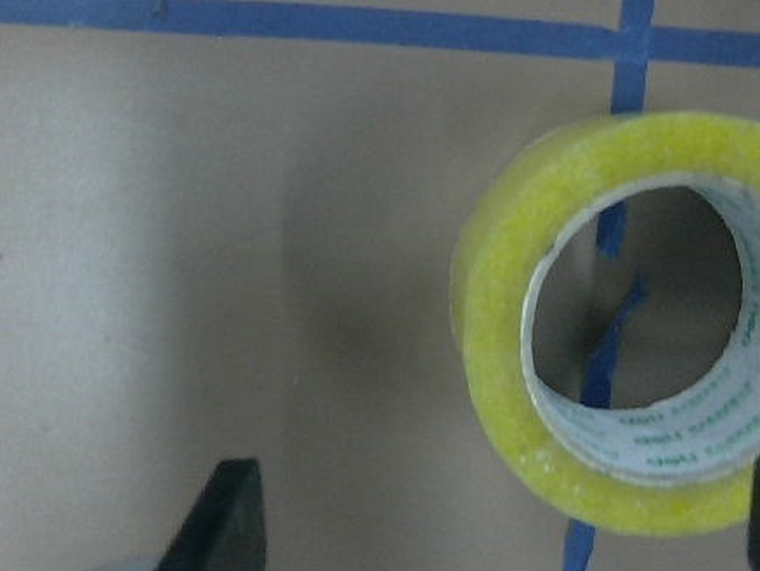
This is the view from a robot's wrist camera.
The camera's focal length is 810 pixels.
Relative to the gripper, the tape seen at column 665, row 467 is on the right.
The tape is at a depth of 0.22 m.
